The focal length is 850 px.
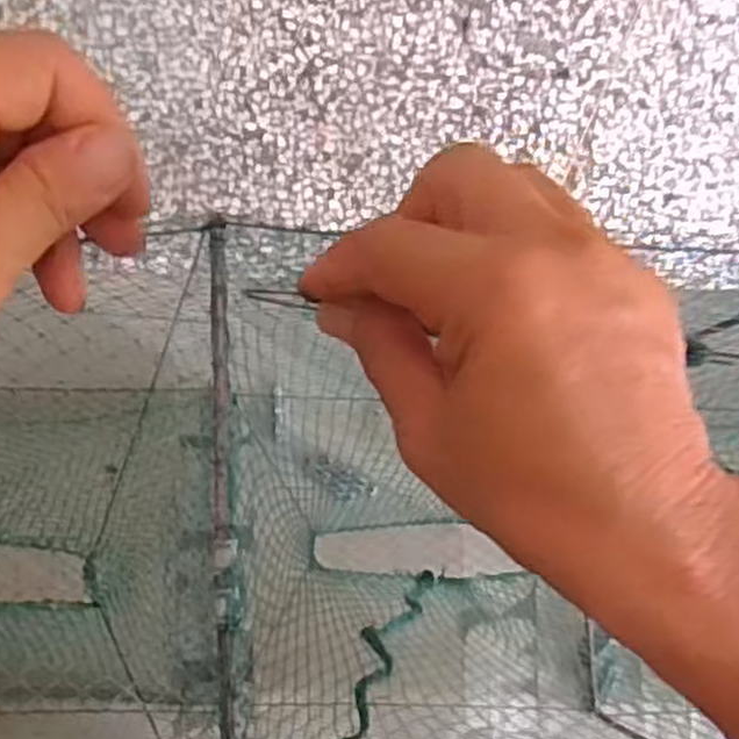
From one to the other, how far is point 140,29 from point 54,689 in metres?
1.039

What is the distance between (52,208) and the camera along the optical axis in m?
0.209

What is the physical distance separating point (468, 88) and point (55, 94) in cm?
117.4

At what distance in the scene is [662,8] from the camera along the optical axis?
1371 mm

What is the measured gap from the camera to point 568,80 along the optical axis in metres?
1.339

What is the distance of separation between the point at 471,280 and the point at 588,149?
120.6cm

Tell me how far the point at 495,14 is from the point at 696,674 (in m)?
1.281

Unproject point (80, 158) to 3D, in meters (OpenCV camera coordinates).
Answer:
(-0.073, -0.050, 0.215)

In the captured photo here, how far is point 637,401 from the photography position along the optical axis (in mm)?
202

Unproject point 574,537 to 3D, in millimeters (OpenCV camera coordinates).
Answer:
(46, 40, 195)

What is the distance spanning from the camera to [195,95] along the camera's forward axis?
49.31 inches

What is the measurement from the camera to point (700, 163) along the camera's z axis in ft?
4.426

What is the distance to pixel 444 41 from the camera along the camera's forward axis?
1.324m

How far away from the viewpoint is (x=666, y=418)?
0.207 metres

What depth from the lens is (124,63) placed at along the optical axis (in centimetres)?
124.8

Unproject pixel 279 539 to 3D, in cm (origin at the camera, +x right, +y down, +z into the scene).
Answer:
(-5.6, 10.5, 50.0)
